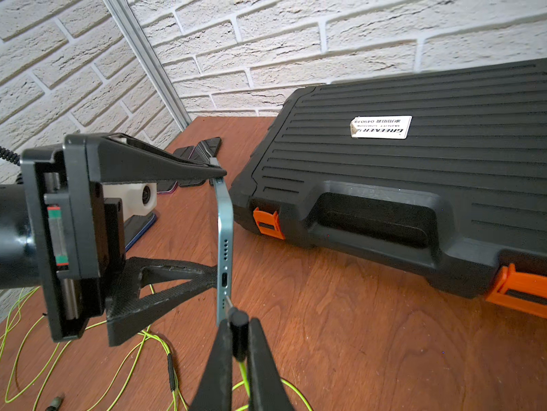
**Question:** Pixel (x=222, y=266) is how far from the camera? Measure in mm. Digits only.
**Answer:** 130

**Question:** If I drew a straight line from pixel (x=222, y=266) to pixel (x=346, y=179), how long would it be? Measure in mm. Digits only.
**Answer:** 186

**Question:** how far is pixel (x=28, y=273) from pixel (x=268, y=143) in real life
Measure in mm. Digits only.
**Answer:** 303

